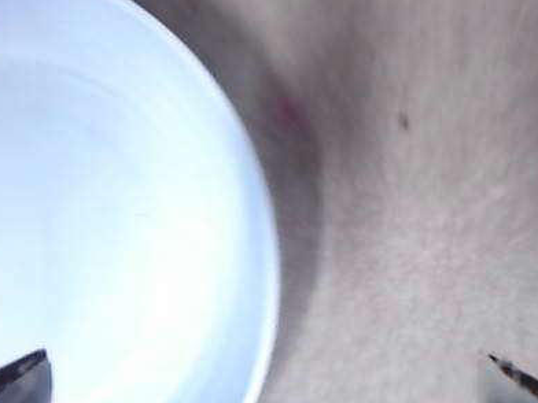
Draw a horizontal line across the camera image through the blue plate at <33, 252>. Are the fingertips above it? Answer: no
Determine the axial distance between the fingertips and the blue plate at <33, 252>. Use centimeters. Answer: 9.4
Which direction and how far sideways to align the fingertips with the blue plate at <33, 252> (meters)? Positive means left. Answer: +0.088
